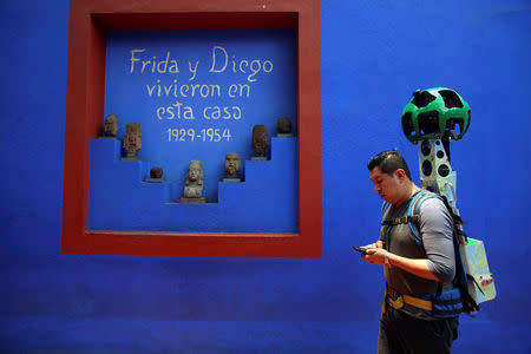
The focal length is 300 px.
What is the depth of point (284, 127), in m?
3.22
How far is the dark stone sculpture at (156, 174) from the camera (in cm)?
323.2
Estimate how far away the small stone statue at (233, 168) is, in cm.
325.0
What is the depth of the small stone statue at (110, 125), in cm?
327.0
